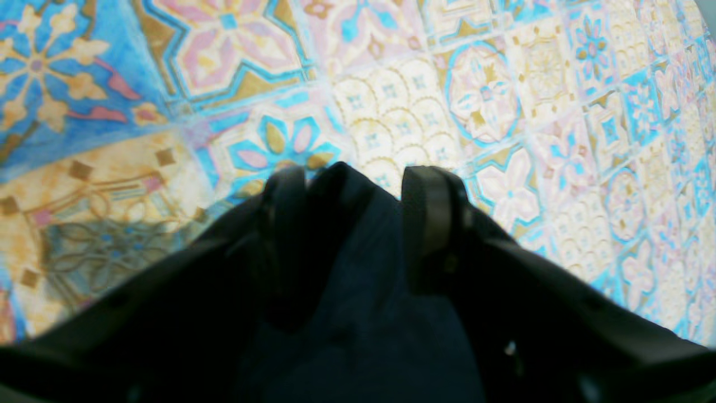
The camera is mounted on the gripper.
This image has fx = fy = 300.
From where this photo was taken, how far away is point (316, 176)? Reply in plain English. Along the camera's viewing axis, point (316, 176) is 18.0 cm out.
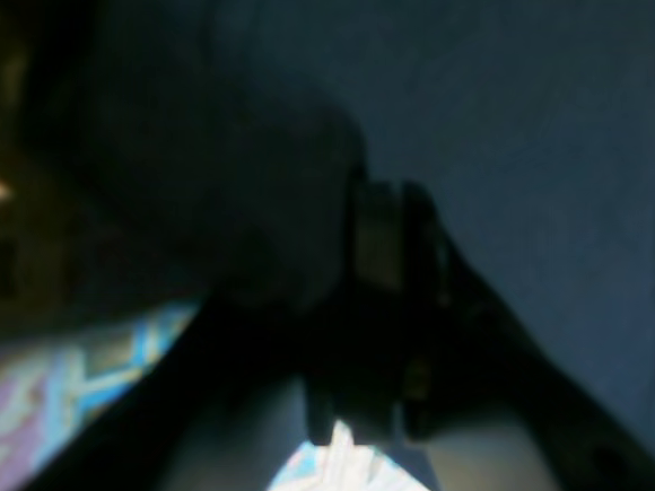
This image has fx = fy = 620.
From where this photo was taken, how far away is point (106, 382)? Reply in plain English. Along the camera's viewing axis, point (106, 382) is 9.7 cm out.
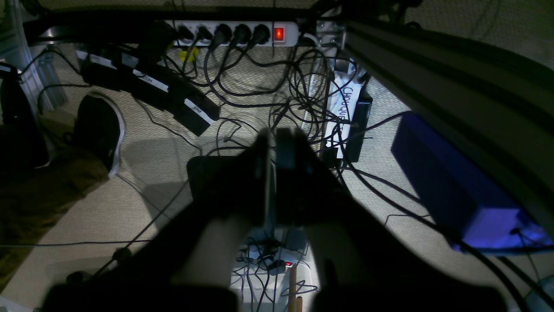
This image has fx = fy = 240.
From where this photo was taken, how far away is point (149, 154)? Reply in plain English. Along the camera's viewing axis, point (149, 154) is 78.0 cm out.
